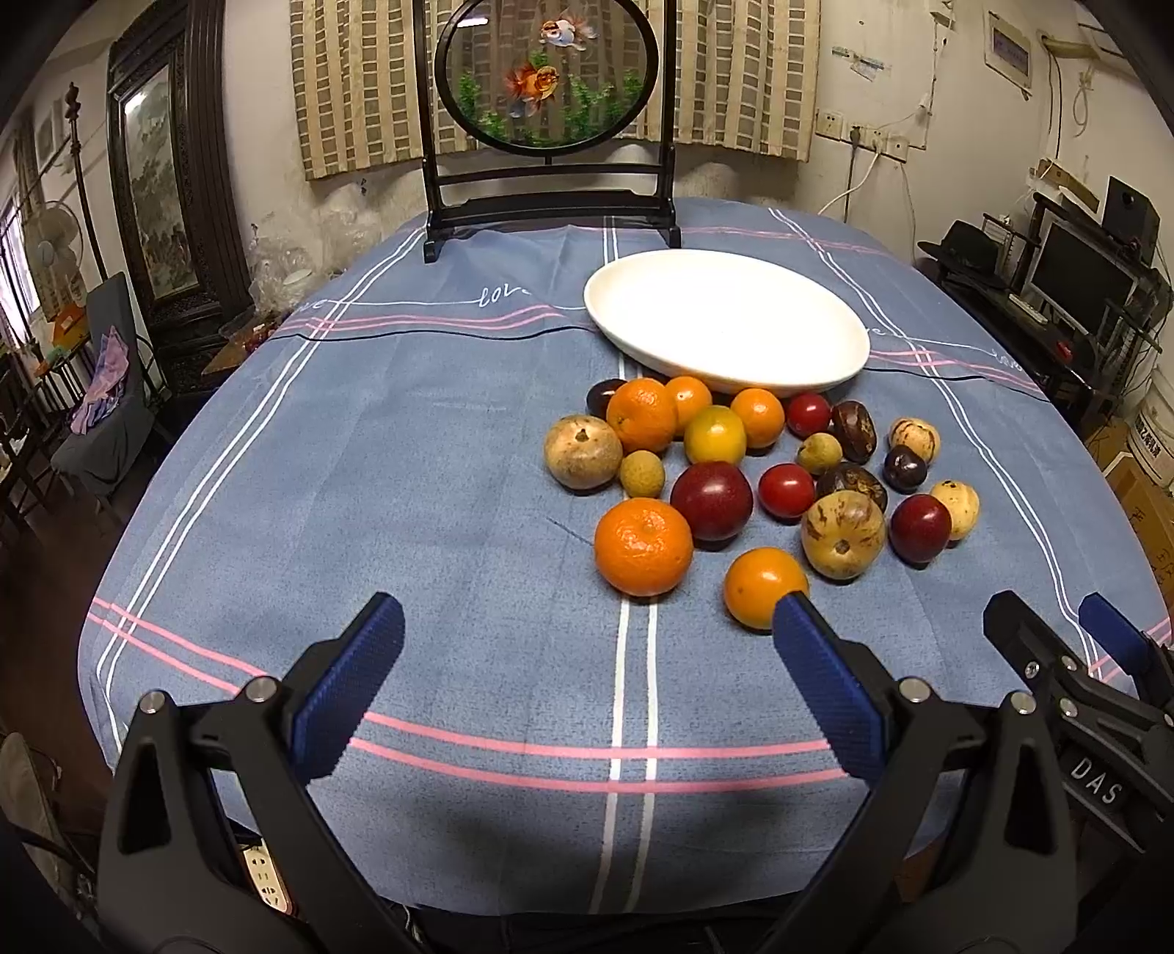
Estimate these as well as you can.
What's the distance from my viewpoint to the blue cloth at pixel (412, 456)?
Options: 28 centimeters | 194 centimeters | 101 centimeters | 53 centimeters
Answer: 28 centimeters
Check whether the width of the brown round fruit at pixel (584, 452) is under 1.8 centimeters.
Options: Yes | No
Answer: No
the larger mandarin at pixel (644, 547), width
Answer: 4 centimeters.
Give the depth of the larger mandarin at pixel (644, 547) relative to the camera.
Options: 19 centimeters | 38 centimeters
Answer: 19 centimeters
